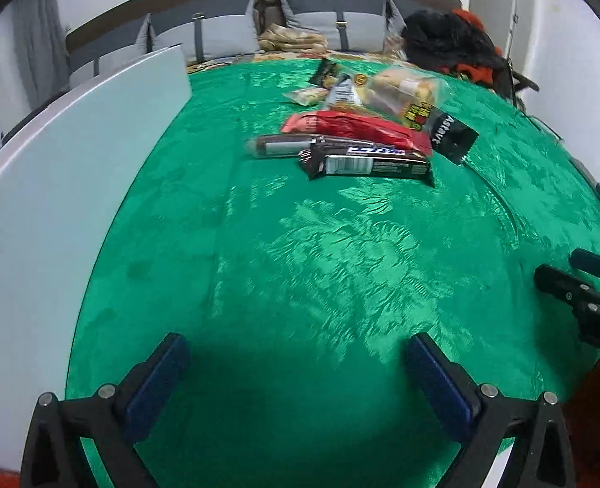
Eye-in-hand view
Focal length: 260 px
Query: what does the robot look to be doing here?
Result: Probably picking up or sorting packaged items
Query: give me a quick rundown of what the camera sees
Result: A shiny green patterned cover is spread under the gripper, with a small pile of wrapped snacks on it, including a dark Snickers bar and a red wrapper. A white panel runs along the left side, and grey cushions with dark straps sit at the back. There's also a dark and orange heap of fabric at the back right.
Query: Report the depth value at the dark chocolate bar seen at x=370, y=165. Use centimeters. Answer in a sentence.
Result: The dark chocolate bar seen at x=370, y=165 appears at a camera distance of 18.5 cm.
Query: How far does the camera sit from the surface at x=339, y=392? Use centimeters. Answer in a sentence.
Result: In this image, the depth of the surface at x=339, y=392 is roughly 9.8 cm.
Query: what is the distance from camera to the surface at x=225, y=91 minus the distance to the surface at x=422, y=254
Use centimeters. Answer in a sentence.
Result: In this image, the surface at x=225, y=91 is behind the surface at x=422, y=254 by roughly 21.4 cm.
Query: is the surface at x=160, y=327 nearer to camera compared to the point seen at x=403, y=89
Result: yep
